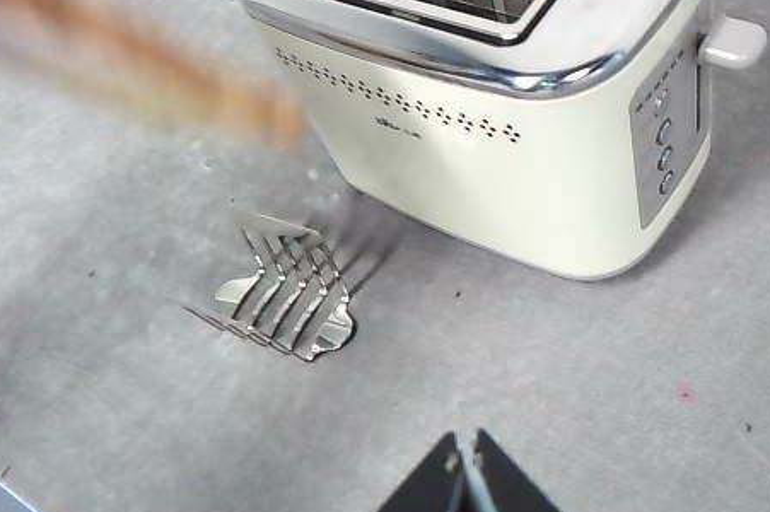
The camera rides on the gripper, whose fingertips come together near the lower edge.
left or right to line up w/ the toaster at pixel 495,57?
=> I'd say right.
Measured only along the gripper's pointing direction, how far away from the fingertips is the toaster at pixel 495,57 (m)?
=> About 0.261 m, forward only.
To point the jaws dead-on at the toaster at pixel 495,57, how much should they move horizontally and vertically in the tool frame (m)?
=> It's 0.013 m right and 0.050 m up in the gripper's frame.
